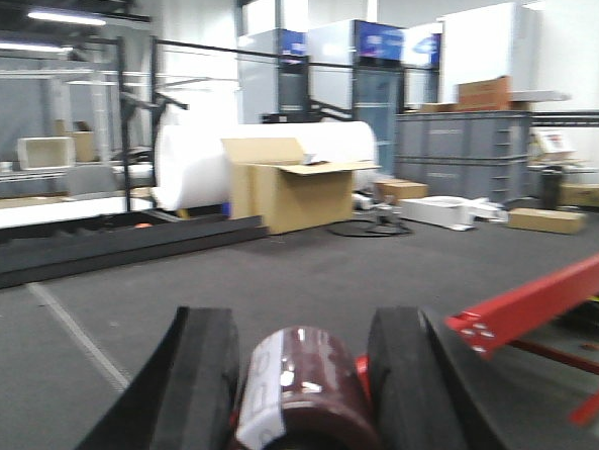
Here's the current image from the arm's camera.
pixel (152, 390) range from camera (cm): 8.8
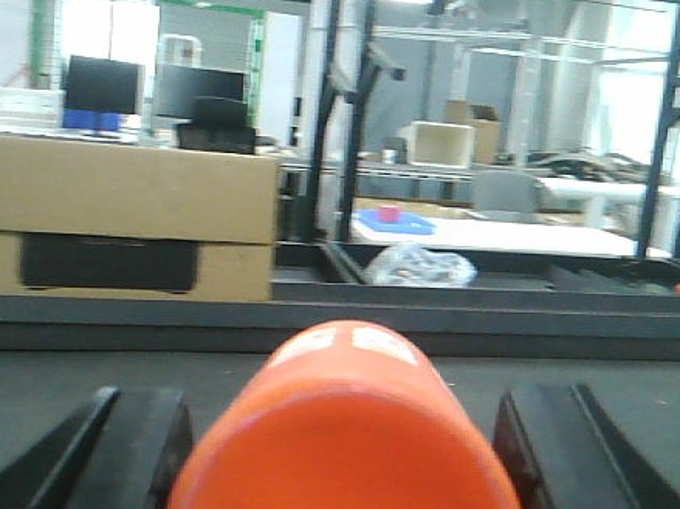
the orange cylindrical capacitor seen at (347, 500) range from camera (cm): 9.4
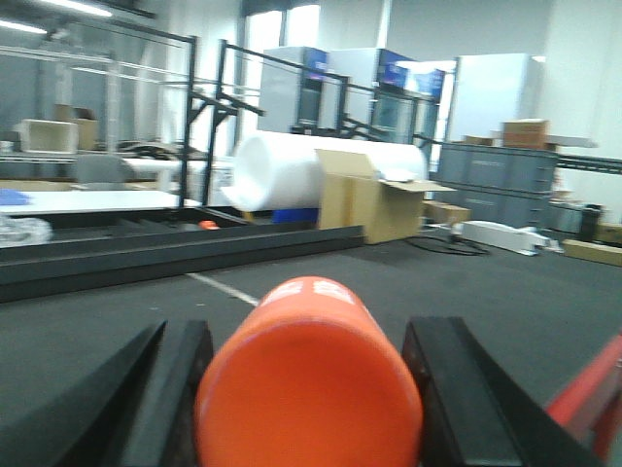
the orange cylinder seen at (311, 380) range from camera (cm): 9.7
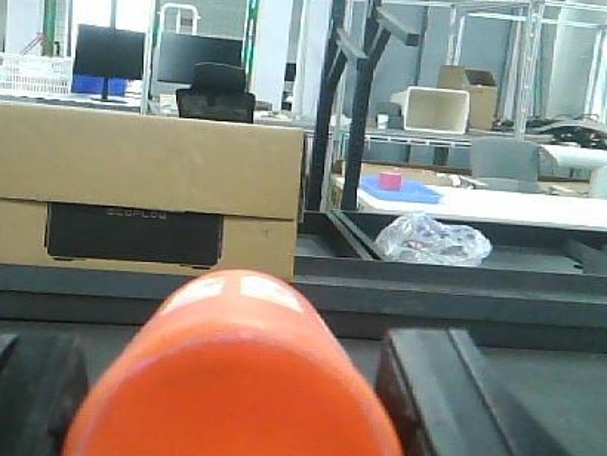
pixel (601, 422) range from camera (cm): 91.4
